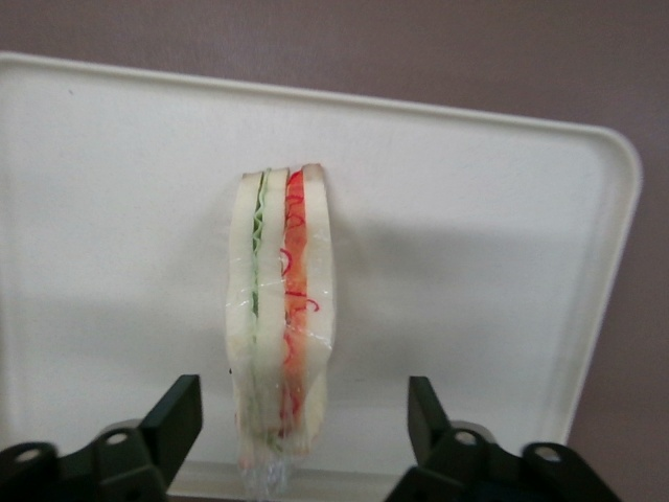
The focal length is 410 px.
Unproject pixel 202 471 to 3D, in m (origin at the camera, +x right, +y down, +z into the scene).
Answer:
(-0.094, 0.149, 0.280)

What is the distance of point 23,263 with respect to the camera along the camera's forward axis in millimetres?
241

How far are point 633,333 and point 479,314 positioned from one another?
0.107 meters

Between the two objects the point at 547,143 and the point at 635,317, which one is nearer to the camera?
the point at 547,143

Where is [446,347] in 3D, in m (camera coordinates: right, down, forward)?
(0.071, 0.059, 0.263)

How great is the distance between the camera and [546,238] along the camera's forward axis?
0.814 ft

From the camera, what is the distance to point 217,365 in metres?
0.262

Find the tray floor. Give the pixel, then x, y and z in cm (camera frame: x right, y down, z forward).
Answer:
(469, 261), at (8.2, 0.3, 25.0)

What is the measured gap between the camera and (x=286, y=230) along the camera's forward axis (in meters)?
0.197

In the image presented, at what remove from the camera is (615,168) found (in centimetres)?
24.0

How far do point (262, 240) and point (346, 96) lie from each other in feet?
0.308

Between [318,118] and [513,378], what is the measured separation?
8.23 inches

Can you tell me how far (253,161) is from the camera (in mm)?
231

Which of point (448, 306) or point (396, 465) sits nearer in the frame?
point (448, 306)

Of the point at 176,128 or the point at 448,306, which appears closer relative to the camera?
the point at 176,128

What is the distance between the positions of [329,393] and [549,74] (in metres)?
0.234

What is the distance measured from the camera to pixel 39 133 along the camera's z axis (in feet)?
0.733

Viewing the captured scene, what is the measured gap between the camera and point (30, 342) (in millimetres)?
253
